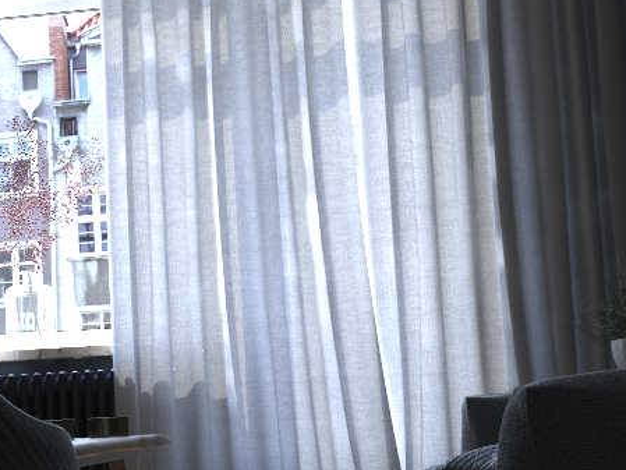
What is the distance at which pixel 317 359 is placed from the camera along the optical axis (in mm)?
4053

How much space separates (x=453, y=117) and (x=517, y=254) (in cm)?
51

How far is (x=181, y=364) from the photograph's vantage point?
4138mm

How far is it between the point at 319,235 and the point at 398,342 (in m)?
0.45

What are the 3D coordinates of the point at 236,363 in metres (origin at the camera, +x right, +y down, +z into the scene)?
(-0.26, 0.43, 4.10)

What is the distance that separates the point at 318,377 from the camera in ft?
13.3

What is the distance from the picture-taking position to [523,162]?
13.6 ft

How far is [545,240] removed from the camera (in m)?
4.10

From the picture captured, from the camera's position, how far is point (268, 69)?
4233 millimetres

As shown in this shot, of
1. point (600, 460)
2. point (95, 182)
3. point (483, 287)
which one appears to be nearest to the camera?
point (600, 460)

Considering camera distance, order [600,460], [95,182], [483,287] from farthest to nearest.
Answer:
[95,182] → [483,287] → [600,460]

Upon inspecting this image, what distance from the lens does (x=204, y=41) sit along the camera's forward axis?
4.29 metres

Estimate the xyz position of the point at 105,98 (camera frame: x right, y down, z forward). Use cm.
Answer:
(-73, -48, 434)

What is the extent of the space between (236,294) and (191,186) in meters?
0.42

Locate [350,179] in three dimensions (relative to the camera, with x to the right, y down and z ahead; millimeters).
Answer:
(126, -187, 4189)

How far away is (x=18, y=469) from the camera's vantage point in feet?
3.08

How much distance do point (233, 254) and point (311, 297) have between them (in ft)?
1.01

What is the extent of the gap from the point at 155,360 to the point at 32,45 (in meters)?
1.43

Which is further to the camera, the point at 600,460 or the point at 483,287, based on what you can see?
the point at 483,287

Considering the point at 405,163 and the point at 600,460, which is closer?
the point at 600,460

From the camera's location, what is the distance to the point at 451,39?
4233mm

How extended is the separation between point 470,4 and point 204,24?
91cm

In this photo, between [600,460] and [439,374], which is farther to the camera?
[439,374]
